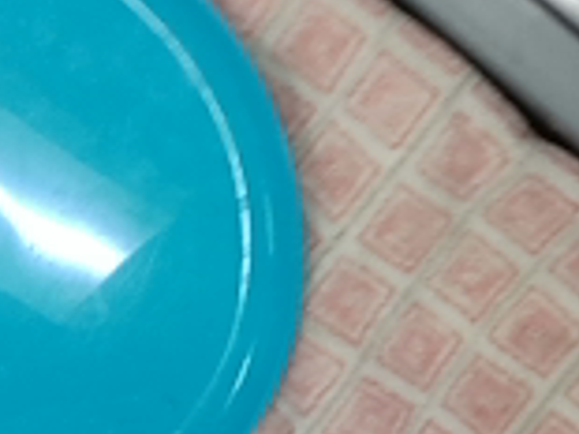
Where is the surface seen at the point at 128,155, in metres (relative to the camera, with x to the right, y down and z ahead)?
(-0.037, -0.014, 0.273)

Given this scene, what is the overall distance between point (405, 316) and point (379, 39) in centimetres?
6.7

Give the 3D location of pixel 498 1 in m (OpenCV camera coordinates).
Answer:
(0.043, -0.044, 0.234)

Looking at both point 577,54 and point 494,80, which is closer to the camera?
point 577,54

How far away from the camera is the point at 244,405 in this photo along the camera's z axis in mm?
276

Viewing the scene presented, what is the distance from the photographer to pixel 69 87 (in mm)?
272

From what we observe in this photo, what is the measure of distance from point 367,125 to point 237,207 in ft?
0.119

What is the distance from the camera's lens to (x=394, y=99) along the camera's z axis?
261 mm

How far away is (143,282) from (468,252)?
7.8 centimetres

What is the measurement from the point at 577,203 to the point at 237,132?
0.081 m

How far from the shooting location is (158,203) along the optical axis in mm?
274

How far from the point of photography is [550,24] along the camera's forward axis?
233mm

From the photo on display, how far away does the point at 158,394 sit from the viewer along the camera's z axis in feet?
0.924

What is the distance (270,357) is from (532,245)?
68 mm

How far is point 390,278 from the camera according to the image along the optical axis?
272 mm

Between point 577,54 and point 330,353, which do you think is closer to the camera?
point 577,54

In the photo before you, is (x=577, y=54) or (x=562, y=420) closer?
(x=577, y=54)

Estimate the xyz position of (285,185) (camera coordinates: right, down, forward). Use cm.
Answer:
(-0.1, -0.7, 26.4)

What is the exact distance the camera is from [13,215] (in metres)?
0.280

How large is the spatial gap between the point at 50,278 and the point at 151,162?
0.125ft

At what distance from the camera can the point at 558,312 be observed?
0.862 ft
